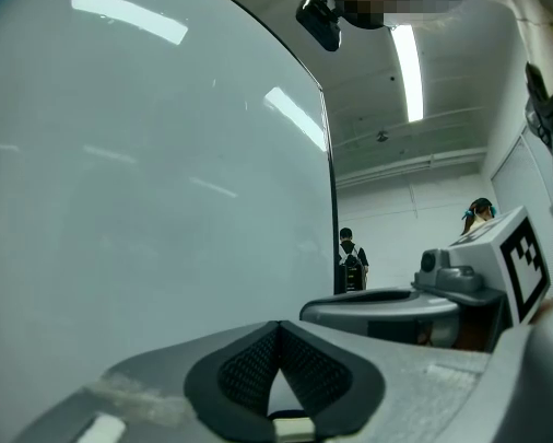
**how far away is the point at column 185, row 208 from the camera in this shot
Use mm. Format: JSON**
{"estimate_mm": 140}

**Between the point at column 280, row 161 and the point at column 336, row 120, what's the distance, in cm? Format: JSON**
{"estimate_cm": 332.9}

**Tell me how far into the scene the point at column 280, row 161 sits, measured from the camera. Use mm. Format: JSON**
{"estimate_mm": 247}

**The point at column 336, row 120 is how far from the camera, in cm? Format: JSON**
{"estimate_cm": 280.3}

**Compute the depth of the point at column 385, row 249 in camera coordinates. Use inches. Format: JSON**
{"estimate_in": 119.0}

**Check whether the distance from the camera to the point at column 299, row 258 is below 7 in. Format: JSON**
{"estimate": false}

